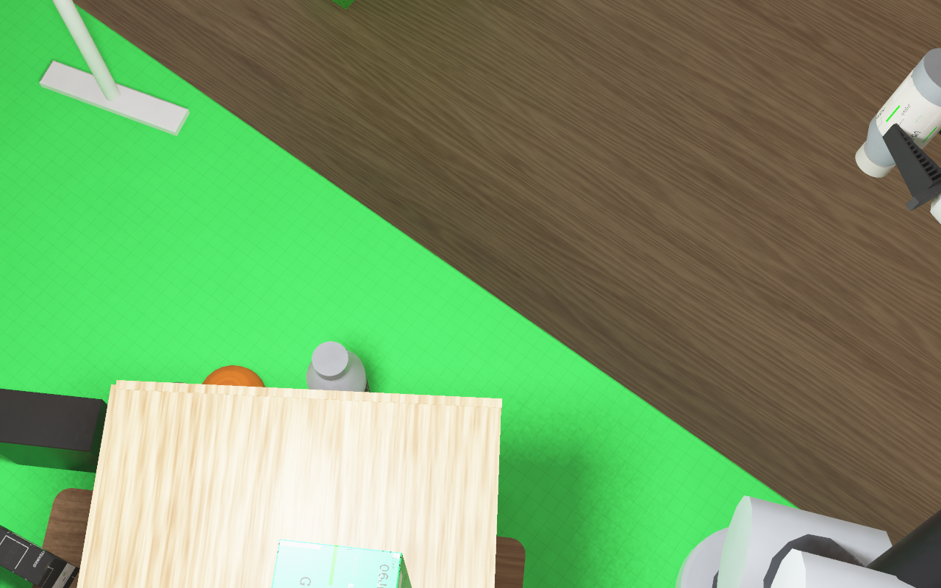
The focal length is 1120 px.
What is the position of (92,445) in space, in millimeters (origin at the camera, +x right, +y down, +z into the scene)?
(-324, 130, 961)

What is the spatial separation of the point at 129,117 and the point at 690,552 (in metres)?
0.716

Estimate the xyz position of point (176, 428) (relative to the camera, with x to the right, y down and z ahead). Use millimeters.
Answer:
(-203, 93, 778)

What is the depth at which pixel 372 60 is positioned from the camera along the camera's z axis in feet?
6.843

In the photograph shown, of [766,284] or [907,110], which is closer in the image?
[907,110]

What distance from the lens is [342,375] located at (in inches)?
36.63

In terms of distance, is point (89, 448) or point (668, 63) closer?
point (89, 448)

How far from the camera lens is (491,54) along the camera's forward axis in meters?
2.095

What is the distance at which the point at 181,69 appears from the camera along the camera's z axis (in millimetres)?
2073

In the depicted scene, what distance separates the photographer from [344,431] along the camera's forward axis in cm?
77.9

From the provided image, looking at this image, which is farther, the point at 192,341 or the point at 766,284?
the point at 766,284

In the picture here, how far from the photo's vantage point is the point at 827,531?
0.818m

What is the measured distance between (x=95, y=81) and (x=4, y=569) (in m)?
0.503

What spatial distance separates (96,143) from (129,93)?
0.206 ft

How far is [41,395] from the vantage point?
97.3 centimetres

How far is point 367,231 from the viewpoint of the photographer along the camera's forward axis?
114.0 centimetres

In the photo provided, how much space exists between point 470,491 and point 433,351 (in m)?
0.341
